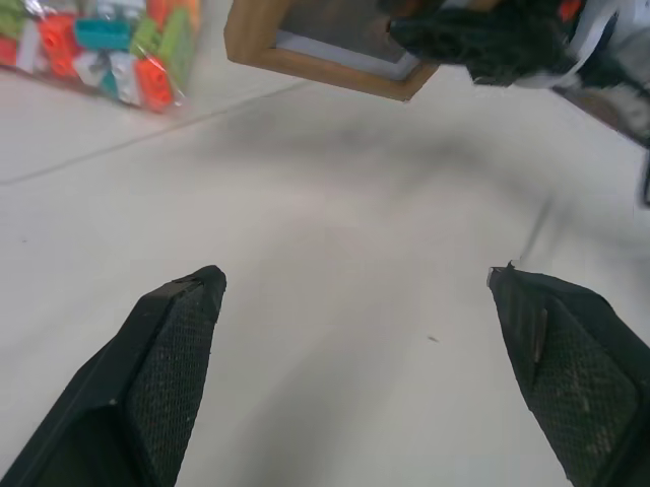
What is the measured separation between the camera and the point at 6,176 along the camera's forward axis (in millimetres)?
208

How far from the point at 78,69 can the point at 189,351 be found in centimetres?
24.7

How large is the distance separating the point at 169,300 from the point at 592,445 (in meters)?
0.076

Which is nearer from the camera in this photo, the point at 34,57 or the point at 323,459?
the point at 323,459

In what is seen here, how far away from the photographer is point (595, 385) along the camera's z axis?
6.3 centimetres

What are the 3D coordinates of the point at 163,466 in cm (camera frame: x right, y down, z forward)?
(-2.7, 3.7, 6.6)

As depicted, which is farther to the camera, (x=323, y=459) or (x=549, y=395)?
(x=323, y=459)

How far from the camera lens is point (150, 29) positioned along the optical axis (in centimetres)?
25.1

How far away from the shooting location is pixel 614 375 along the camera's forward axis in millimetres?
59

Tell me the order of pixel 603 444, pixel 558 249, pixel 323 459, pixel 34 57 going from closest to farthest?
1. pixel 603 444
2. pixel 323 459
3. pixel 34 57
4. pixel 558 249

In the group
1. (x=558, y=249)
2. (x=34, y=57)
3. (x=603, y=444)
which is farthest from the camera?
(x=558, y=249)

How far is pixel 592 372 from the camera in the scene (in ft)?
0.209

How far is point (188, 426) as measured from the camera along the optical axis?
0.078m

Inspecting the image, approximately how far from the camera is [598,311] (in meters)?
0.070

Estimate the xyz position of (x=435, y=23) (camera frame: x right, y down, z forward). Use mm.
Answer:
(51, -102, 182)

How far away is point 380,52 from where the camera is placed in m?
0.214

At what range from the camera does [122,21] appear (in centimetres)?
24.1

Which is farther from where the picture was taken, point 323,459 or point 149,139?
point 149,139

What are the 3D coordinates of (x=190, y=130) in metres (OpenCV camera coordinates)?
(-0.092, -0.079, 0.273)

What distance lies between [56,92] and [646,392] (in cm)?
31.6

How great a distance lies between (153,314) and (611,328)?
0.079m

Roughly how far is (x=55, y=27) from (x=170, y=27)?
0.066 metres
